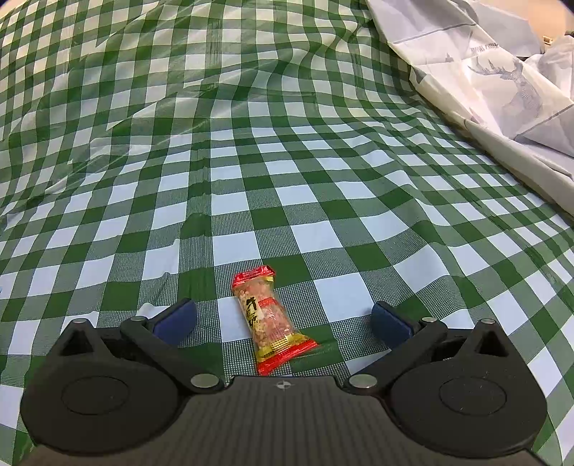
- Which sits closer to the camera, point (89, 243) or point (186, 183), in this frame?
- point (89, 243)
- Which of point (255, 189) and point (165, 77) is at the front, depth-wise?
- point (255, 189)
- How far does point (207, 246) lie from the point of view of this shot?
- about 18.5 centimetres
- I'm trying to figure out if point (323, 399) or point (326, 25) is closer to the camera. Which?
- point (323, 399)
